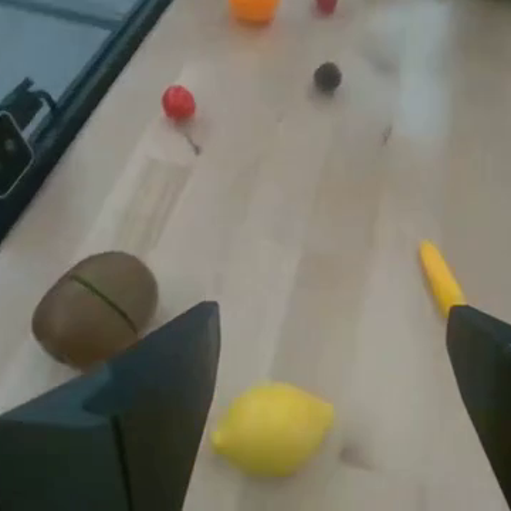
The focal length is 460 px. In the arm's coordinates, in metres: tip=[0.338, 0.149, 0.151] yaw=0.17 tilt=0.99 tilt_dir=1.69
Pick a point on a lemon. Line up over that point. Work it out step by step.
Lemon: at (273, 426)
Spot straight below the gripper: (299, 452)
Offset right in the image ≈ -0.012 m
Offset up in the image ≈ 0.011 m
Image right, in the arm's axes = (cos(yaw), sin(yaw)) = (cos(0.17), sin(0.17)) = (0.986, 0.169)
Image up, in the arm's axes = (-sin(yaw), cos(yaw)) = (-0.169, 0.986)
Move = offset right × image right + offset up × image up = -0.012 × (0.986, 0.169) + 0.011 × (-0.169, 0.986) = (-0.014, 0.009) m
Goal = tip + move = (0.338, 0.149) + (-0.014, 0.009) = (0.324, 0.158) m
Length of the move = √((-0.014)² + 0.009²) = 0.017 m
Lined up before moving (within 0.02 m)? 0.017 < 0.02, so yes
